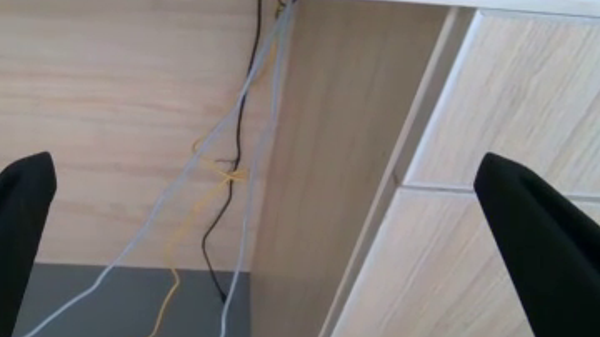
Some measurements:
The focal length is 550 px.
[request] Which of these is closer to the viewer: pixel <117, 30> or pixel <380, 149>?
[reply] That's pixel <380, 149>.
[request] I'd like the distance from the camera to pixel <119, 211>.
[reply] Maybe 108.8 cm.
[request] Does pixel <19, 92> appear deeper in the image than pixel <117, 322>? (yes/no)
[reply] No
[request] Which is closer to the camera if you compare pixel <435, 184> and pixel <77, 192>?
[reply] Pixel <435, 184> is closer.
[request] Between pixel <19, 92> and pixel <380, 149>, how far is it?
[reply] Somewhere around 69.9 cm.
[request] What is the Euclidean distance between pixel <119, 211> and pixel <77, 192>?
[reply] Straight line: 8.9 cm.
